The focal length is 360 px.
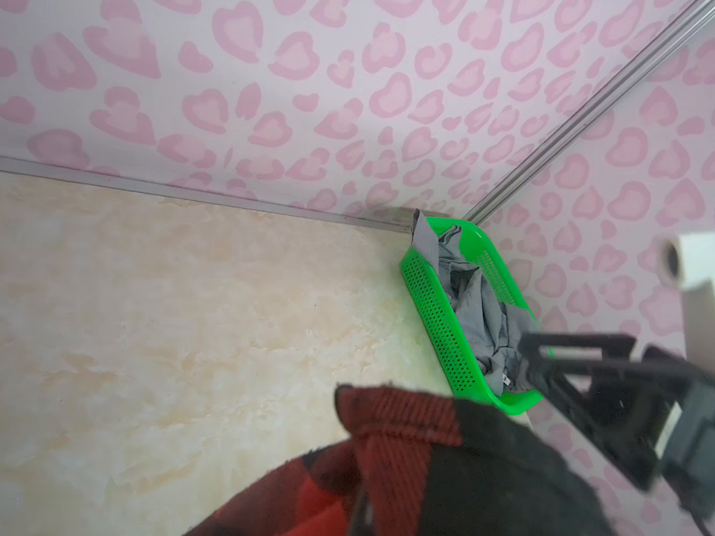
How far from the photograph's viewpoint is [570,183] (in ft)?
2.42

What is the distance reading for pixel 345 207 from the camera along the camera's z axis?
74.8 cm

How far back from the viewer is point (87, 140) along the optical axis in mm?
493

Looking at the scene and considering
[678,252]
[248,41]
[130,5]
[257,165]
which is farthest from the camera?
[257,165]

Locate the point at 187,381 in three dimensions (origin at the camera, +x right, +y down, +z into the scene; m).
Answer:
(-0.194, 0.123, 0.436)

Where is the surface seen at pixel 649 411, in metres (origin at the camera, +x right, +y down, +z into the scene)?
(0.157, 0.072, 0.179)

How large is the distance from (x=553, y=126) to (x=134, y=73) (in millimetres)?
725

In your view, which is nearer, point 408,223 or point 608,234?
point 608,234

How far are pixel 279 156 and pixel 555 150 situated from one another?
0.58 m

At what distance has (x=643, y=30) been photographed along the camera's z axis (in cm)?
58.3

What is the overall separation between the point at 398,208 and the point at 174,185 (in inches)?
16.98

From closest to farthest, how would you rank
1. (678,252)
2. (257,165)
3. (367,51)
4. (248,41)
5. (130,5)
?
(678,252) < (130,5) < (248,41) < (367,51) < (257,165)

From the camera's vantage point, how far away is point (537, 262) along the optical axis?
2.593 feet

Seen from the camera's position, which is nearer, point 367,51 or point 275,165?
point 367,51

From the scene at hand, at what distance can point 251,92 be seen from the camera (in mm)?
499

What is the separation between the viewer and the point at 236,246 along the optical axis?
567 mm

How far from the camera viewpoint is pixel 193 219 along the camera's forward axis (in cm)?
55.3

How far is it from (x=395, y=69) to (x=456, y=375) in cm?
47.1

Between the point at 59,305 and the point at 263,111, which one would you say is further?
the point at 263,111

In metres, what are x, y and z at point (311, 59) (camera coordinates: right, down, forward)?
(-0.058, -0.255, 0.485)

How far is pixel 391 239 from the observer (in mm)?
784

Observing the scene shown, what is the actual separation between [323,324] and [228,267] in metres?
0.16

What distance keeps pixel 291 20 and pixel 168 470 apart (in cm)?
48.5
